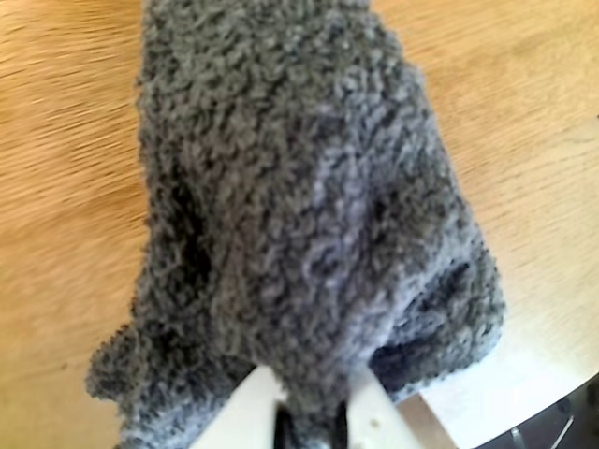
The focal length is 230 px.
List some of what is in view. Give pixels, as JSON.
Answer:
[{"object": "grey cloth", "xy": [299, 215]}, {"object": "wooden tabletop", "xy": [65, 141]}]

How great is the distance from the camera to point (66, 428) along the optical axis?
16.6cm
